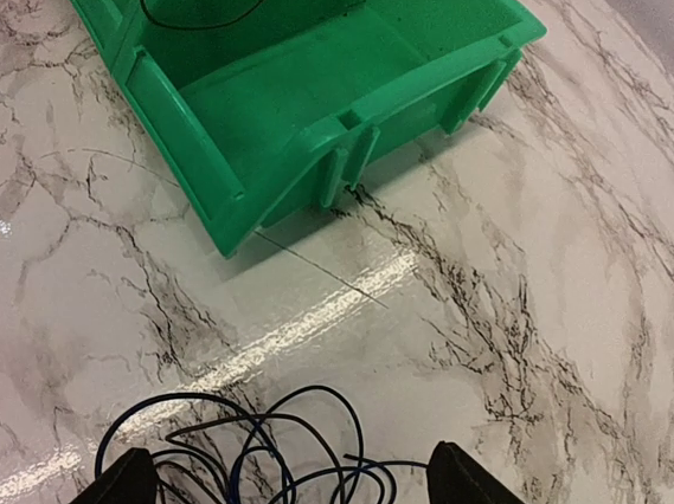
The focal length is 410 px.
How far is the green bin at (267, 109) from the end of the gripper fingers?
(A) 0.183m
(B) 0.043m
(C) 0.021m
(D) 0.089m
(A) 0.183m
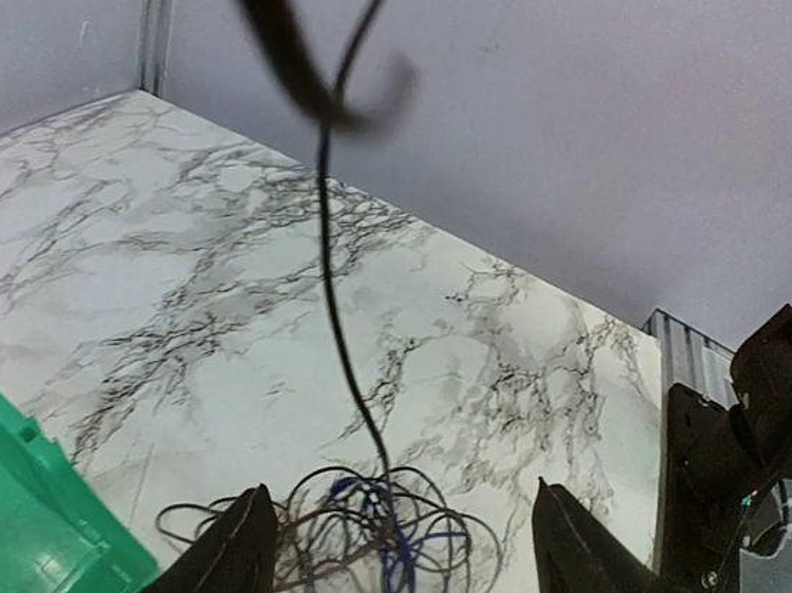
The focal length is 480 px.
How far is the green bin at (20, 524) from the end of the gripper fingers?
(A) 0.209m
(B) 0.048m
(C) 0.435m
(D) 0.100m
(A) 0.209m
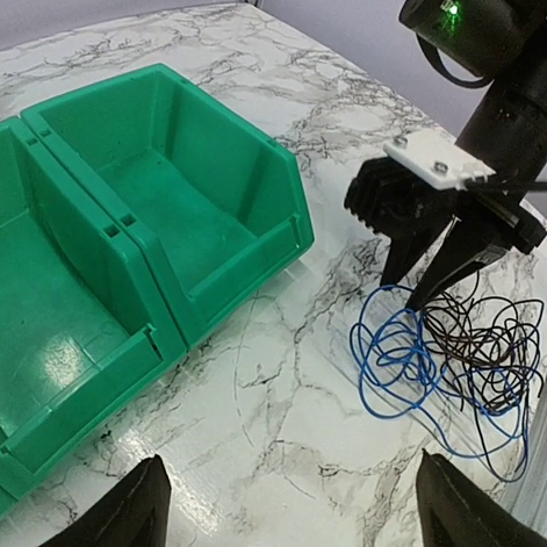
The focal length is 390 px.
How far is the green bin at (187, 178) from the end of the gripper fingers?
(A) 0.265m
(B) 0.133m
(A) 0.265m
